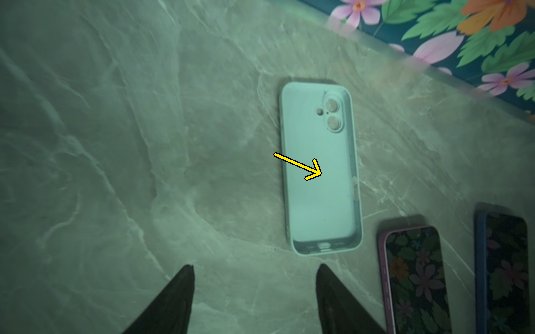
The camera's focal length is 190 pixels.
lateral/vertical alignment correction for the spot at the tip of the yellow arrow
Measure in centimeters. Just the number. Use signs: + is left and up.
[-6.4, 0.1]

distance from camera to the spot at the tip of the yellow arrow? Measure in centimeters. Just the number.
18.4

